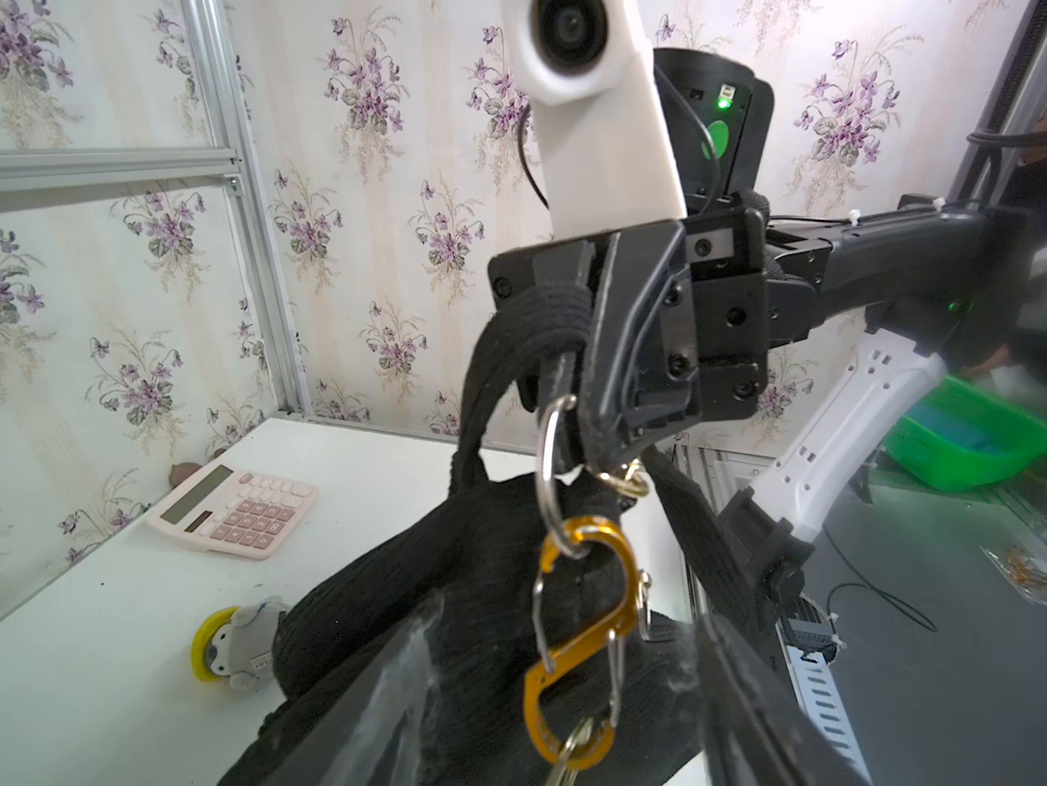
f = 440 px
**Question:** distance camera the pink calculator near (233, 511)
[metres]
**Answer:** 0.554 metres

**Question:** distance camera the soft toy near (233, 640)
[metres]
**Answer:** 0.387 metres

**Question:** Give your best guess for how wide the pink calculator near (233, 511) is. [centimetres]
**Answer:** 15.3 centimetres

